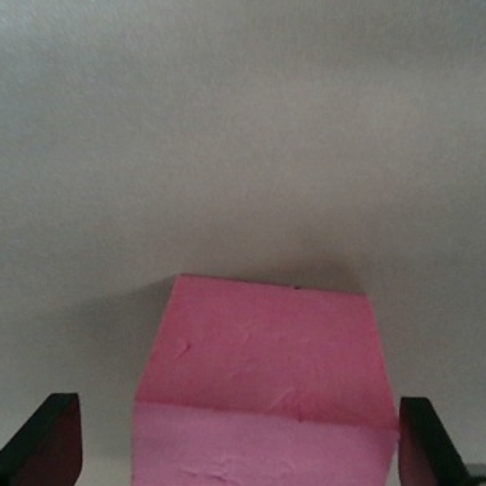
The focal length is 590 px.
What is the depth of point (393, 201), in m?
0.173
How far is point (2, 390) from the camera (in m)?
0.204
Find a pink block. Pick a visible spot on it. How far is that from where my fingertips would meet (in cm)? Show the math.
Where the fingertips would meet: pixel (238, 433), depth ≈ 16.4 cm
Pink block: pixel (265, 428), depth ≈ 13.1 cm
Forward = object depth − fingertip depth = 13.1 − 16.4 = -3.3 cm
Right of the fingertips ≈ 0.8 cm
Down from the fingertips ≈ -1.4 cm
Total distance = √(forward² + right² + down²) = √((-3.3)² + 0.8² + (-1.4)²) = 3.7 cm
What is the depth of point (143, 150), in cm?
17.0
